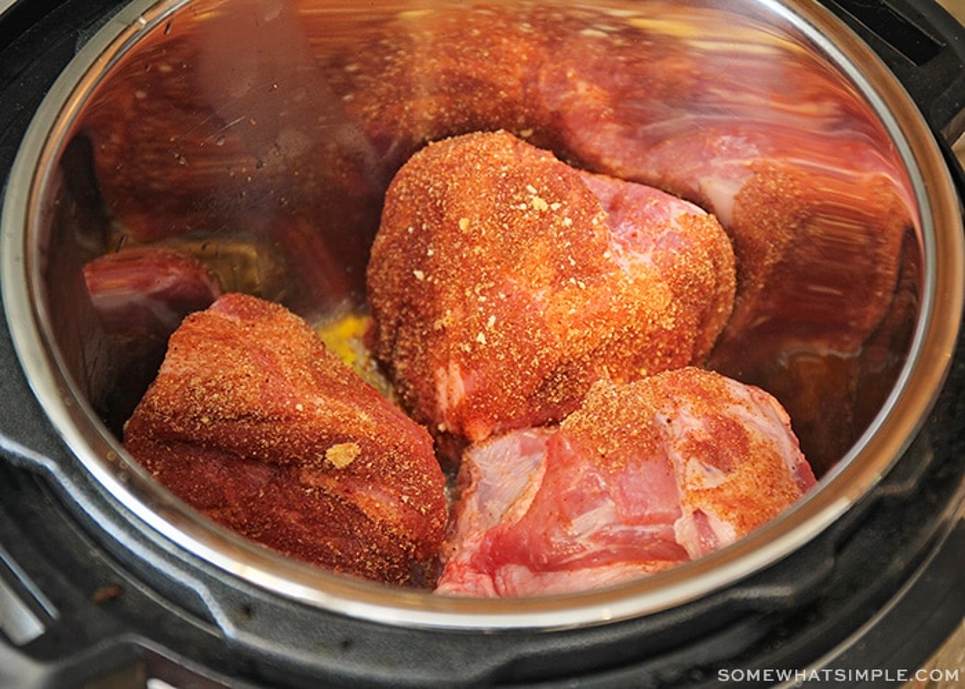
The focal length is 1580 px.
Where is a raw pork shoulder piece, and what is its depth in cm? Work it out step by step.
Pixel: (622, 488)
Edges: (443, 549), (790, 430)
Apparent size = sqrt((790 - 443)**2 + (549 - 430)**2) = 367 px
Real size ~ 9.0 cm
Depth = focal length * real size / apparent size = 1580 * 9.0 / 367 = 38.7 cm
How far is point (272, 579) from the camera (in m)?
0.315
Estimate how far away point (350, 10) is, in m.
0.432
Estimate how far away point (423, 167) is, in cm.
45.4
